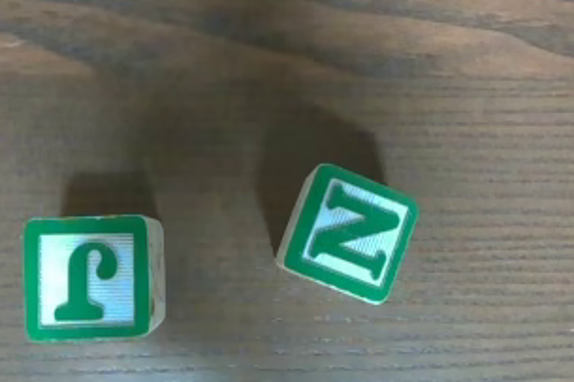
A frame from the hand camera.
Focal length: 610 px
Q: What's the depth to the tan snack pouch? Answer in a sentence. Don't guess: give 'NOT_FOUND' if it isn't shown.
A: NOT_FOUND
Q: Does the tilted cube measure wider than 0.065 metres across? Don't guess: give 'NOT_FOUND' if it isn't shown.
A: No
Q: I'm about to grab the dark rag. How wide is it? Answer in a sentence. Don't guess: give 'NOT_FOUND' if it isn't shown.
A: NOT_FOUND
